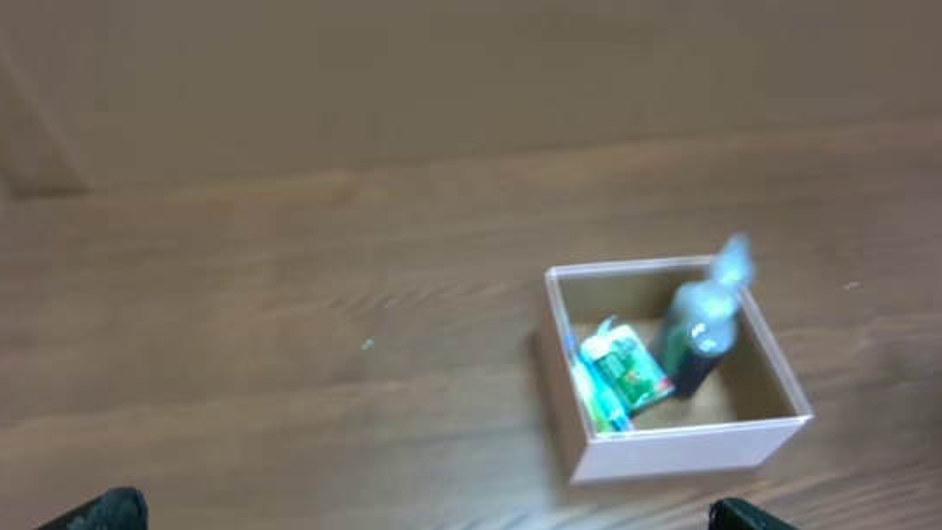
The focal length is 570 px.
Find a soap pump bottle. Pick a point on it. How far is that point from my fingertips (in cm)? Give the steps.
Where the fingertips would meet: pixel (427, 518), depth ≈ 9.5 cm
Soap pump bottle: pixel (696, 340), depth ≈ 52.5 cm
Forward = object depth − fingertip depth = 52.5 − 9.5 = 43.0 cm
Right of the fingertips ≈ 24.5 cm
Down from the fingertips ≈ -1.2 cm
Distance = √(forward² + right² + down²) = √(43.0² + 24.5² + (-1.2)²) = 49.5 cm
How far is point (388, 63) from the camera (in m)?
0.72
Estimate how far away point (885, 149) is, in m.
0.83
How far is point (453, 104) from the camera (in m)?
0.78
